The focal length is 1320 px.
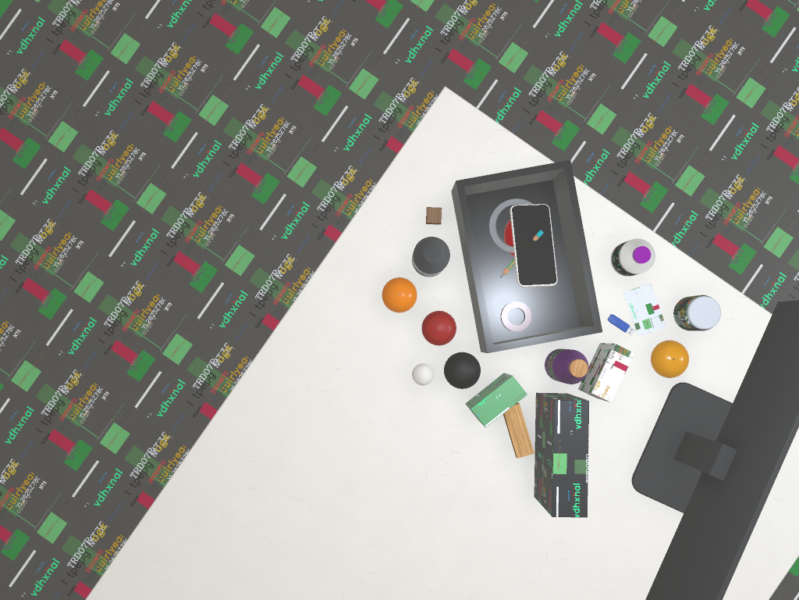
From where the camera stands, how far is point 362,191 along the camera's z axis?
315.8cm

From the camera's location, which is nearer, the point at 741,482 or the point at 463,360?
the point at 741,482

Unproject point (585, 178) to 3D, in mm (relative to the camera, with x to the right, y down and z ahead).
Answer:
(445, -290, 3163)

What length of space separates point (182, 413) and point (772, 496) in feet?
4.589

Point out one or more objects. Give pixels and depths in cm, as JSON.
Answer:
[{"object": "bottle", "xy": [431, 256], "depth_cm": 222.8}, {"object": "card", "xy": [644, 309], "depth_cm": 243.2}]

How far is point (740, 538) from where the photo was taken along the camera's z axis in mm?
1944

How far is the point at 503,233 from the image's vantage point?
243.1 centimetres

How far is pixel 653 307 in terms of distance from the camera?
2432mm

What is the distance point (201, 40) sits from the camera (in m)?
3.164

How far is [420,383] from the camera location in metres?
2.394

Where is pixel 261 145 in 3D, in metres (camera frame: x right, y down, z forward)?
(-0.329, -0.368, 3.159)

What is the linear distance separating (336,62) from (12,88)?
77.5 cm

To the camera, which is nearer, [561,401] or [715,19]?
[561,401]

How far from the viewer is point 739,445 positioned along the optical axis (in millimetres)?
2152

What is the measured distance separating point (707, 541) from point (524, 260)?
0.559 m

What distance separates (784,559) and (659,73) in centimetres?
126.7

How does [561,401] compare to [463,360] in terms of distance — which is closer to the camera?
[561,401]

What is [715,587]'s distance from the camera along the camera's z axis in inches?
77.06
